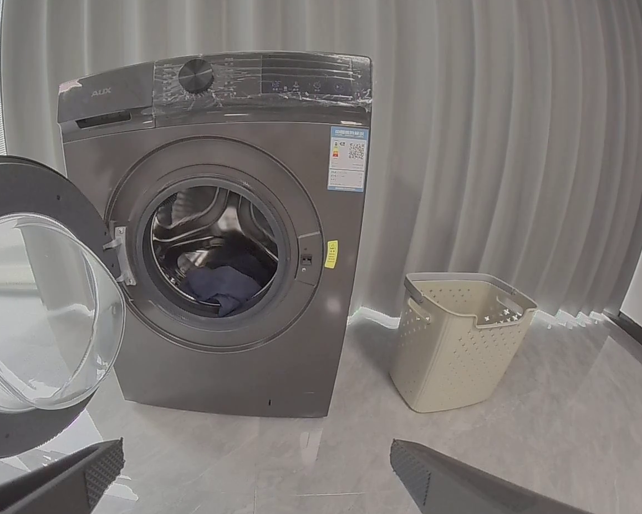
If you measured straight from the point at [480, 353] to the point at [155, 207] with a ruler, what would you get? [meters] It comes to 0.862 m.
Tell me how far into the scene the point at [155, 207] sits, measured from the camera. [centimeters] I'd estimate 48.1 cm.
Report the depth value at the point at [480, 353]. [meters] Maybe 0.733 m.
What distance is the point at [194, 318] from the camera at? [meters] Looks like 0.572 m.
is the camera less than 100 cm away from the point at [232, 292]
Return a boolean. true
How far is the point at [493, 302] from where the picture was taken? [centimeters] About 93.0 cm from the camera.
